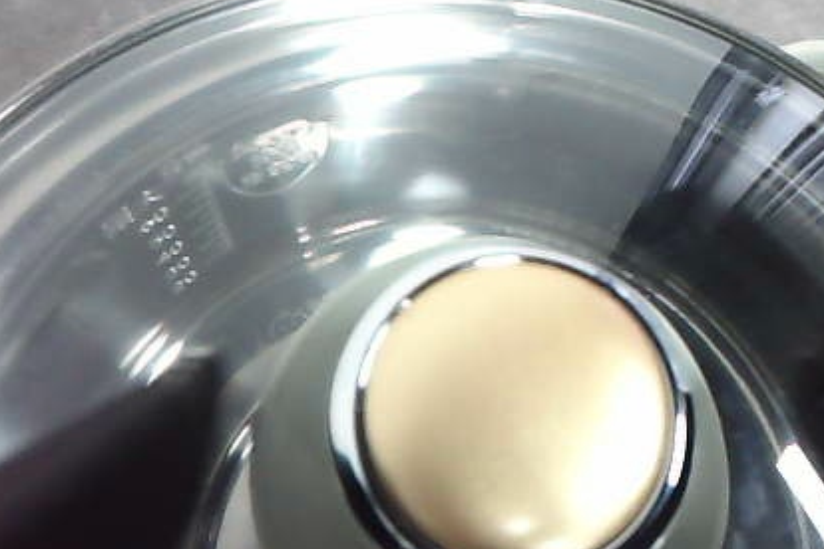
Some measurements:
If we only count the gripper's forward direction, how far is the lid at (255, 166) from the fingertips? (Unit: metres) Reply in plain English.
Along the gripper's pointing direction, the lid at (255, 166) lies ahead of the fingertips by 0.082 metres.
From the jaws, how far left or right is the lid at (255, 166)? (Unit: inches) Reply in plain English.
In the left-right direction, the lid at (255, 166) is displaced from the claw by 2.3 inches left.
